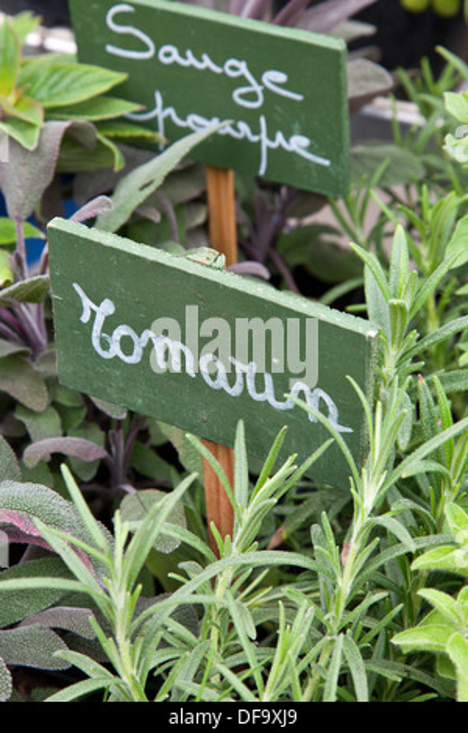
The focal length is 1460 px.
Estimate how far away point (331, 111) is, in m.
0.579
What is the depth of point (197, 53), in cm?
59.8
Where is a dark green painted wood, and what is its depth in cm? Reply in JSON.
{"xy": [211, 298], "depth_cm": 46.2}
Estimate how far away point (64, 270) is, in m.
0.488
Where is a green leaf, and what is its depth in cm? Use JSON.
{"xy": [147, 180], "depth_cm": 57.3}
